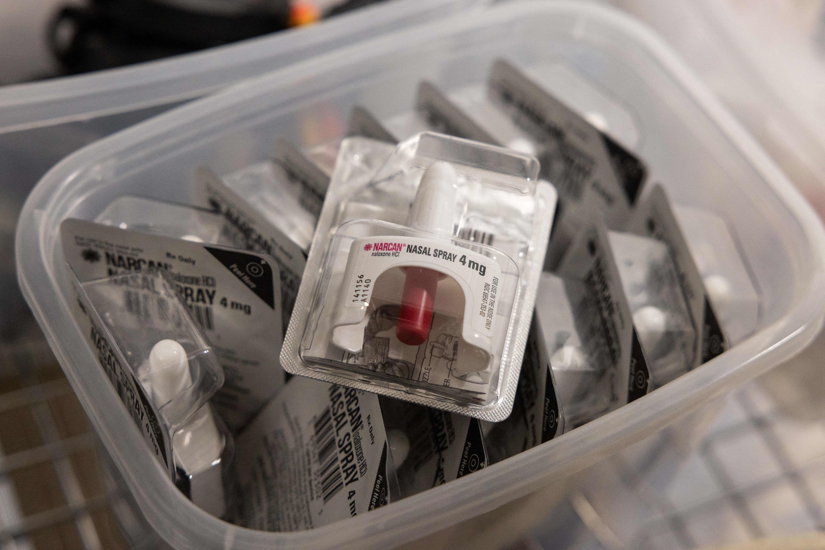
- What's the depth to the barcode at (327, 457), in metres?
- 0.324 m
- how far apart the barcode at (327, 457) and point (607, 199)
I need it in metres.
- 0.165 m
- Q: distance between point (162, 413) and point (33, 262), in metres?
- 0.080 m
- Need to know if point (607, 199) is further from the camera than point (162, 413).
- Yep
- How much distance separates the camera from point (527, 463), in metres?
- 0.296 m
